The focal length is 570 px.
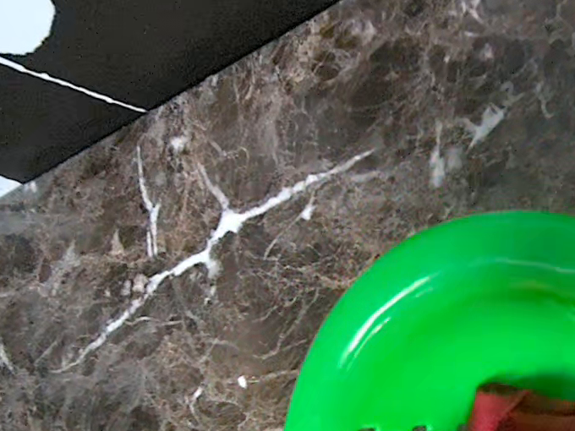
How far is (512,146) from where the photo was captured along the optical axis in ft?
0.758

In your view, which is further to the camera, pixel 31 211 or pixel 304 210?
pixel 31 211

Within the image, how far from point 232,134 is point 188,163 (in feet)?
0.127

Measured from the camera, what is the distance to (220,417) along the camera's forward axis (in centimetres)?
32.8

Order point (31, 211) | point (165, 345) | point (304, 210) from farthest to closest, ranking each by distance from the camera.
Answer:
point (31, 211)
point (165, 345)
point (304, 210)

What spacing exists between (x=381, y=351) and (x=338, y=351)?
1.2cm

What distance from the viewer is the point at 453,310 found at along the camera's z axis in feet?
0.487

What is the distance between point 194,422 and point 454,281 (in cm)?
24.2

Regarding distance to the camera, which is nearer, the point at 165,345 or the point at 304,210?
the point at 304,210

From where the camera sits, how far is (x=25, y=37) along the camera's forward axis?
14.16 inches

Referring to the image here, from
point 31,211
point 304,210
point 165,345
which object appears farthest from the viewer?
point 31,211

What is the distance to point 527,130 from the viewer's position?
22.8 centimetres

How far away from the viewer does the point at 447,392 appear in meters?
0.179

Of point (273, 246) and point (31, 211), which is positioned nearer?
point (273, 246)

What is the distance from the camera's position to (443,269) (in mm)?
140

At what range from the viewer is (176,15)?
339 mm

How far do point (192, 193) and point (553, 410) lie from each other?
24.9cm

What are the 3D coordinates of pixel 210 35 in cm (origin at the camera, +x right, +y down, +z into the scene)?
(-3.6, -8.8, 35.2)

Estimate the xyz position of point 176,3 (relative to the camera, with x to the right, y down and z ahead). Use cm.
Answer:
(-5.0, -9.6, 33.3)

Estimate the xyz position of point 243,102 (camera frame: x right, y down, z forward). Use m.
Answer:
(-0.020, -0.056, 0.351)

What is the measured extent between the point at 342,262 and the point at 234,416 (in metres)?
0.105

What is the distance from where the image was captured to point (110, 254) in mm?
419
